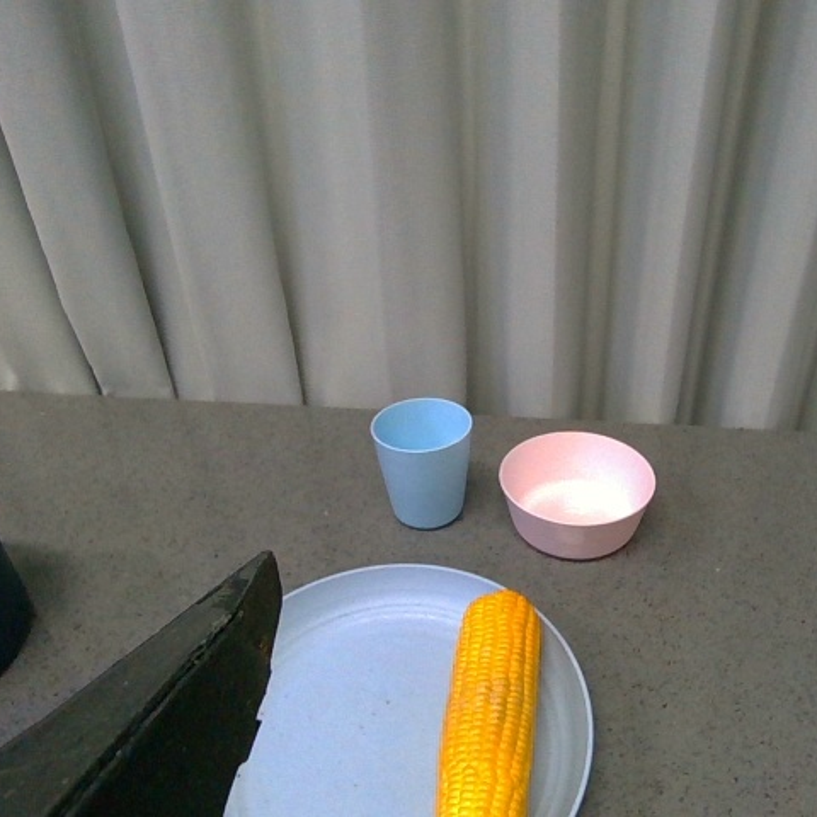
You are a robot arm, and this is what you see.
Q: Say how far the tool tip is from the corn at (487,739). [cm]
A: 26.3 cm
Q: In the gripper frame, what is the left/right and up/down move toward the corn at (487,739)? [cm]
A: left 1.0 cm, then down 23.0 cm
